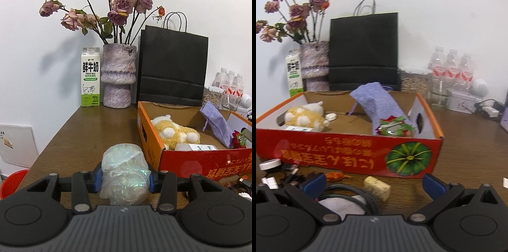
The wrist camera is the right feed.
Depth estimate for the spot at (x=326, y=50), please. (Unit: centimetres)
50.2 cm.
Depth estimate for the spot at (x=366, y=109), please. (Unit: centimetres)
33.6 cm.
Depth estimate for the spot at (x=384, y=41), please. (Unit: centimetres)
44.2 cm.
